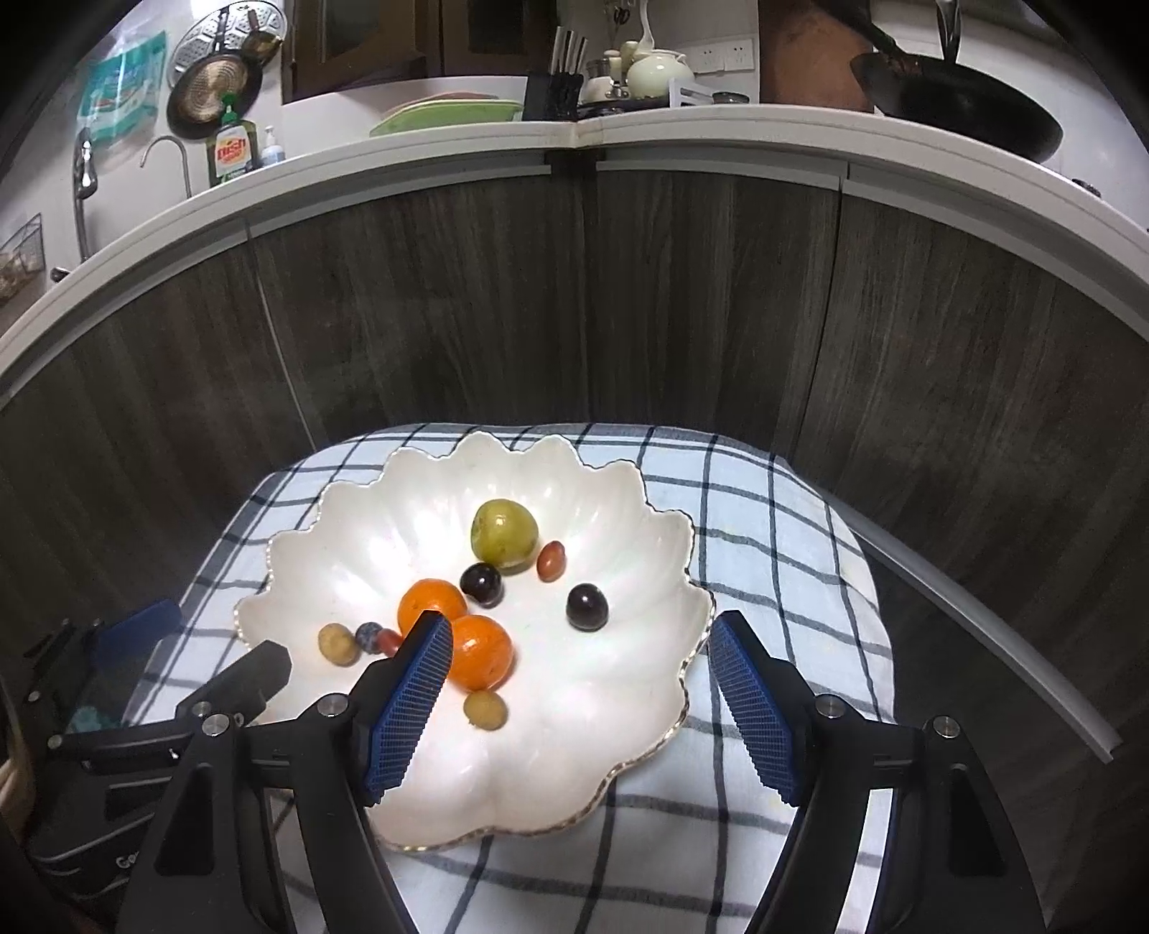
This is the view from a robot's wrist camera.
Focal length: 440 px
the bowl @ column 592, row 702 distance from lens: 0.231 metres.
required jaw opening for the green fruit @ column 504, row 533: 0.045 metres.
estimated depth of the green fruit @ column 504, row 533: 0.288 metres.
